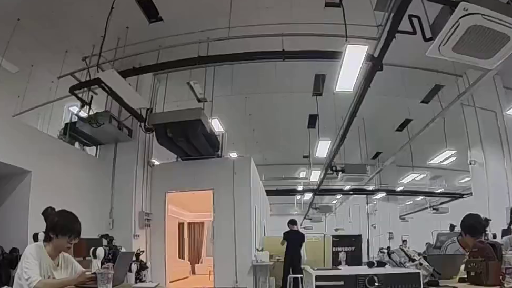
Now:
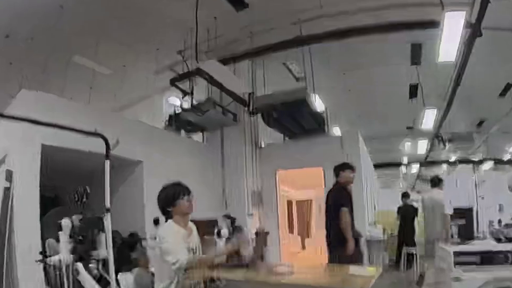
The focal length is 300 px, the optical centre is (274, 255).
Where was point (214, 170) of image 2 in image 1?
[104, 186]
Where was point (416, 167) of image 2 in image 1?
[309, 195]
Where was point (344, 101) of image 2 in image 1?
[242, 125]
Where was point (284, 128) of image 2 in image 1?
[177, 148]
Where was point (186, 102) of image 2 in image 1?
[83, 112]
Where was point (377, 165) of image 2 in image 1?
[270, 191]
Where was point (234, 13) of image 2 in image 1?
[146, 24]
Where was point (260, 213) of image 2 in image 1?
[147, 234]
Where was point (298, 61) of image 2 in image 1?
[201, 81]
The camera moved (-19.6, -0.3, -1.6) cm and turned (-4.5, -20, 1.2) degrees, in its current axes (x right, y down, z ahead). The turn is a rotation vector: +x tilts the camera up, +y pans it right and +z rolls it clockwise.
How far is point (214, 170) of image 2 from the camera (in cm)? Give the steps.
In image 1: (104, 186)
Lens distortion: too large to triangulate
Depth: about 637.6 cm
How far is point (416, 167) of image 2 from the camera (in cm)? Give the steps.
In image 1: (309, 195)
Lens distortion: too large to triangulate
Depth: about 764.7 cm
